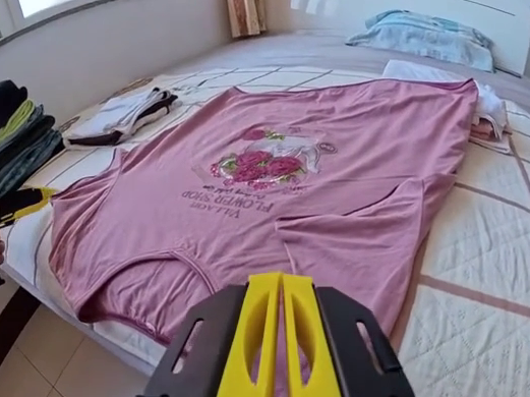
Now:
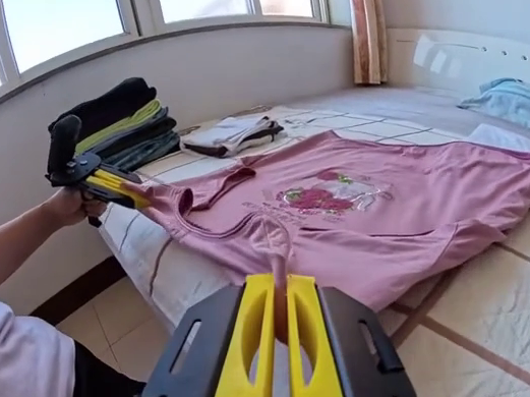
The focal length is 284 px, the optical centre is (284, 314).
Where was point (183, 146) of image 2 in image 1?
[68, 142]
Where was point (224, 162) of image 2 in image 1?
[121, 148]
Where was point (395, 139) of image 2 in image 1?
[304, 86]
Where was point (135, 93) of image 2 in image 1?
[5, 98]
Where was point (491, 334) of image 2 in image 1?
[482, 277]
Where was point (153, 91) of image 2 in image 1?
[23, 91]
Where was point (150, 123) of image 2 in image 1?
[26, 128]
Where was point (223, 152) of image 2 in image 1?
[117, 137]
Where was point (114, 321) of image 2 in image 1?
[46, 357]
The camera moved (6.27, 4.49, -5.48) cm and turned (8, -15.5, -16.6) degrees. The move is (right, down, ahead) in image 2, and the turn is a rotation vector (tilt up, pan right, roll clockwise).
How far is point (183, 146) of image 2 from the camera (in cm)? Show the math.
Same point in image 1: (68, 142)
Lens distortion: too large to triangulate
Depth by eye ≈ 91.6 cm
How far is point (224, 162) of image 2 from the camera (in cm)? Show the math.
Same point in image 1: (121, 148)
Lens distortion: too large to triangulate
Depth by eye ≈ 74.4 cm
